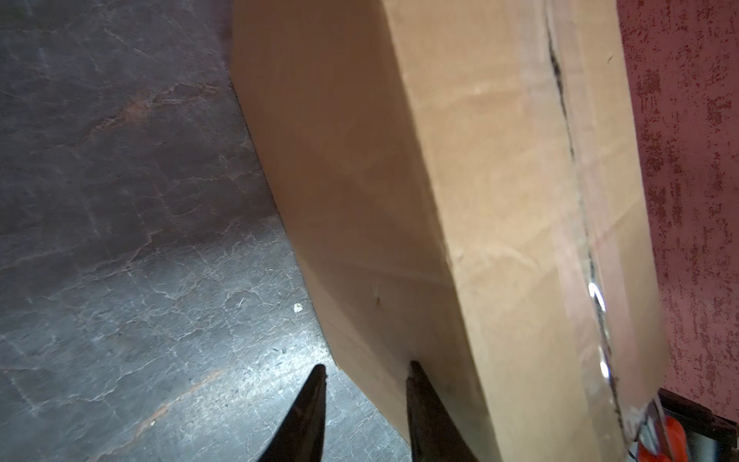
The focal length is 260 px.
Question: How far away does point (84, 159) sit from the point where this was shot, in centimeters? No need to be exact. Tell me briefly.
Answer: The distance from the camera to point (84, 159) is 15 cm.

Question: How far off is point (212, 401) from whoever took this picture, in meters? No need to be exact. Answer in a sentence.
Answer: From where the picture was taken, point (212, 401) is about 0.18 m away.

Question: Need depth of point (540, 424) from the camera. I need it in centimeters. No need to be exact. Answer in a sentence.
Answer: Seen from the camera, point (540, 424) lies at a depth of 8 cm.

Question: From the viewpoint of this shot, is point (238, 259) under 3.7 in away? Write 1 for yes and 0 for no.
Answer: 0

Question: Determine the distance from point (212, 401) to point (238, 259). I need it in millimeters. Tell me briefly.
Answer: As the crow flies, point (212, 401) to point (238, 259) is 92 mm.

